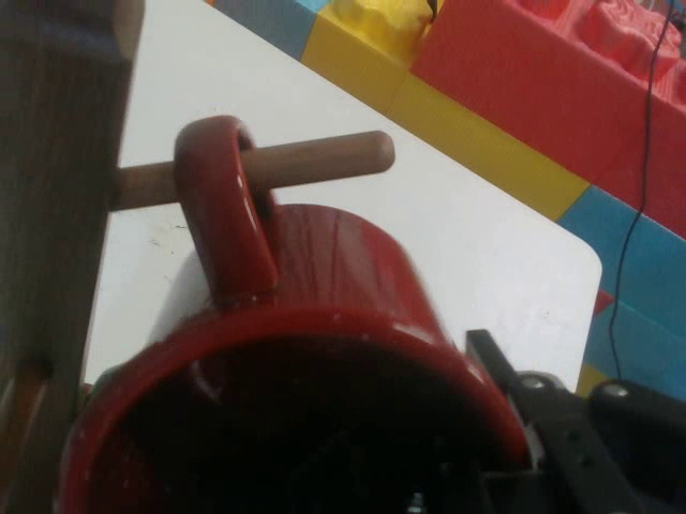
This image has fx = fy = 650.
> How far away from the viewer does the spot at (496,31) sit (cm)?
Close to 83.4cm.
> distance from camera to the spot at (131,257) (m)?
Maybe 0.451m.
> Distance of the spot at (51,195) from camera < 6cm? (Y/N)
N
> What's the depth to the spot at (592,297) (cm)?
About 60.8cm from the camera.
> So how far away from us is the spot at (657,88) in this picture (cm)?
Somewhere near 82.2cm.
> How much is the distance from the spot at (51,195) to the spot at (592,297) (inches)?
I'd say 22.3in.
